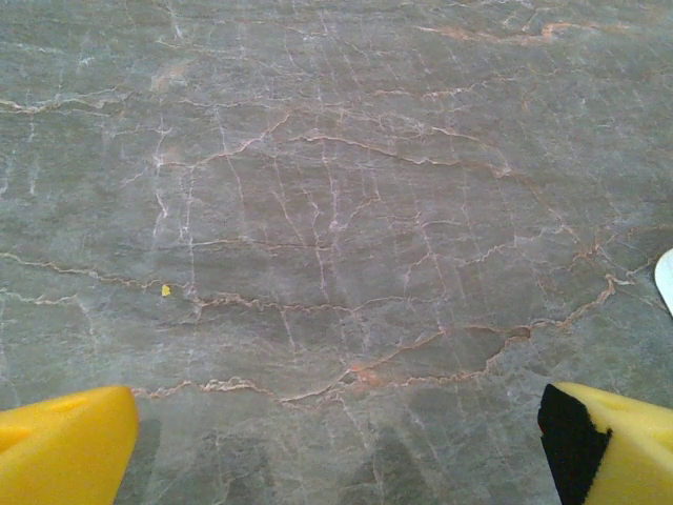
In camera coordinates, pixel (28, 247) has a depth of 12.8 cm.
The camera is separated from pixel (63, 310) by 12.2 cm.
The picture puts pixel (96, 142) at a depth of 15.1 cm.
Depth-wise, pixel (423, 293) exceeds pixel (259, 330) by 2.1 cm.
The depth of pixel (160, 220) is 14.2 cm.
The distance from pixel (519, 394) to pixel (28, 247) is 16.9 cm.
